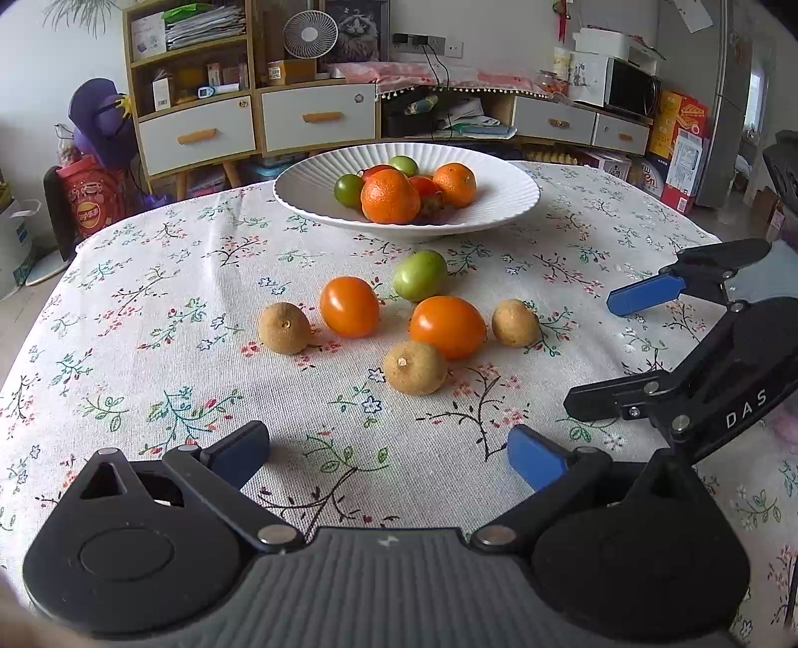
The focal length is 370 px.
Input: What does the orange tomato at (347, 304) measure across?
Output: 3.0cm
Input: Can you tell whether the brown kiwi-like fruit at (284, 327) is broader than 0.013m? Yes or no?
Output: yes
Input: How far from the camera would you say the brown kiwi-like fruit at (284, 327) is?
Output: 17.4cm
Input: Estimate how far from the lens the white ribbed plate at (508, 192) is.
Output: 27.0cm
